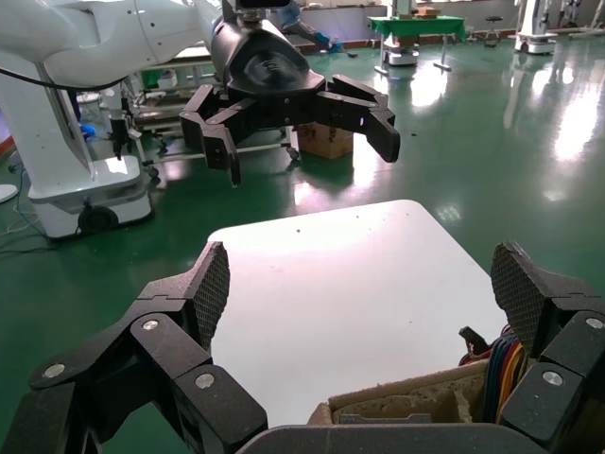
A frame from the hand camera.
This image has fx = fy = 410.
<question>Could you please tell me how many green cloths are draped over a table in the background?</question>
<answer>There is one green cloth draped over a table in the background.</answer>
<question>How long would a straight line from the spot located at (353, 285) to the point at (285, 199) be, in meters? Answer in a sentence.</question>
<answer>The distance is about 1.67 meters.</answer>
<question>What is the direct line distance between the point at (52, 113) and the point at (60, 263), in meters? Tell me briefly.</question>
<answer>roughly 0.70 meters</answer>
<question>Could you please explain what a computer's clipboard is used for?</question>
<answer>A clipboard temporarily holds copied or cut data so that it can be pasted elsewhere.</answer>
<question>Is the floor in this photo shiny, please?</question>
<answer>Yes, it is shiny.</answer>
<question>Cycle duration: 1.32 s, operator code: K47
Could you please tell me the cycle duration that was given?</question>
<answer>The cycle duration given is 1.32 s.</answer>
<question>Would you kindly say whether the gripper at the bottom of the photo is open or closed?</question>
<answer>The gripper is open, with its two fingers spread wide apart.</answer>
